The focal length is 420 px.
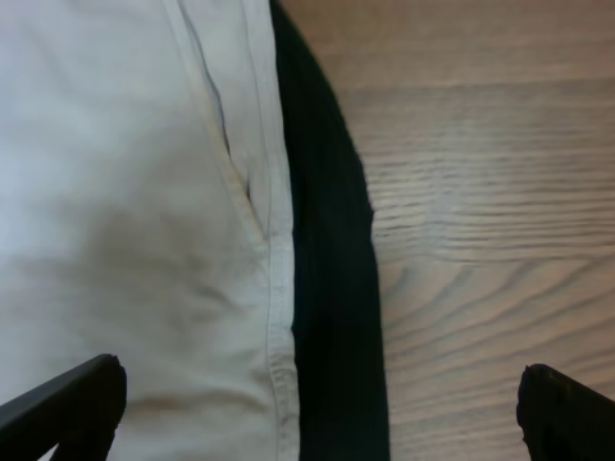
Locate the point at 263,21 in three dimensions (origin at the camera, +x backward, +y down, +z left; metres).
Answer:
(-0.186, -0.093, 0.020)

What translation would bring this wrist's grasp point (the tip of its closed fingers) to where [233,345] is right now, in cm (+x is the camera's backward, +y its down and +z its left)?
(-9.3, 1.7, 3.6)

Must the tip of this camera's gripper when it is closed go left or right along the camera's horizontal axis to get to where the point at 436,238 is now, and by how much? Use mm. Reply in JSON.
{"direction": "right", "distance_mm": 61}

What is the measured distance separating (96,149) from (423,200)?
148 millimetres

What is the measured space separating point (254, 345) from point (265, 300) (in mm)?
21

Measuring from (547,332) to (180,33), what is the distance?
224 millimetres

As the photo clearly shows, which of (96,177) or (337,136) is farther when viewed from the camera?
(337,136)

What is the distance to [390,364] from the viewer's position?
210 mm

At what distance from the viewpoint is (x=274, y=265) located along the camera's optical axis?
0.190 m

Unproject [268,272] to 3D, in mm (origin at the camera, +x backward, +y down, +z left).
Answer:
(-190, 19, 17)

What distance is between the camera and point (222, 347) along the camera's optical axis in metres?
0.187

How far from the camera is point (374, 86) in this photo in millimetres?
205

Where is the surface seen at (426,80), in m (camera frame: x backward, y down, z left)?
(-0.204, -0.075, -0.059)

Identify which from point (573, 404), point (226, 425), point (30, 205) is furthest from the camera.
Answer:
point (226, 425)

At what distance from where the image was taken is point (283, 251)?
19.2 centimetres

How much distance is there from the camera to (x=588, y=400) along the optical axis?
0.071 m

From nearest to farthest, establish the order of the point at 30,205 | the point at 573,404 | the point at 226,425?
the point at 573,404 → the point at 30,205 → the point at 226,425

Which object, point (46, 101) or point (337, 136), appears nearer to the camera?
point (46, 101)

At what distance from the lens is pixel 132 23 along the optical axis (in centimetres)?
17.3

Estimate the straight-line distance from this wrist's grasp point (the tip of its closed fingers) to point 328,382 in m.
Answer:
0.117

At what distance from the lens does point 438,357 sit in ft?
0.686

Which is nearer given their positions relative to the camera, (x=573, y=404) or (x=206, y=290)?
(x=573, y=404)

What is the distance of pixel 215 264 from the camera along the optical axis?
18.3 cm

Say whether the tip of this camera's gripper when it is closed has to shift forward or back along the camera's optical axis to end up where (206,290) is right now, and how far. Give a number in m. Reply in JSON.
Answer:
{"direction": "forward", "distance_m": 0.087}

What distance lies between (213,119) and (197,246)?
0.055 m

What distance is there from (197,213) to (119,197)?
0.102ft

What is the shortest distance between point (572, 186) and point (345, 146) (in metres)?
0.116
